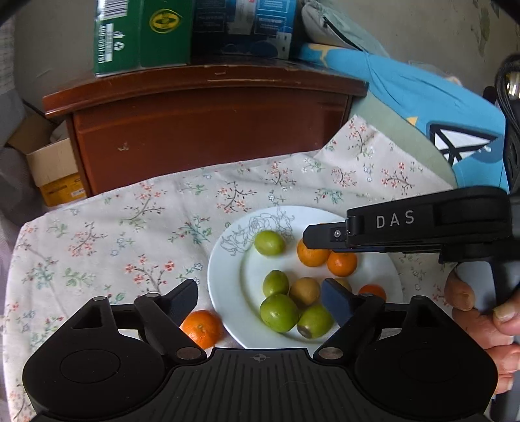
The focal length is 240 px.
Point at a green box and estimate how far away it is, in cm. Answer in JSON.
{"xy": [138, 34], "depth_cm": 17.6}
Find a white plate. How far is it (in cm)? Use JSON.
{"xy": [237, 270], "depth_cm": 23.1}
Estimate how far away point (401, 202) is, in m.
0.095
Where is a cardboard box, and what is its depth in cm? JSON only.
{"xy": [226, 27], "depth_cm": 39.3}
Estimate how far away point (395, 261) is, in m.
0.272
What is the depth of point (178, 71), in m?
0.224
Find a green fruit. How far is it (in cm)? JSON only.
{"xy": [279, 311], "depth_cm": 18.3}
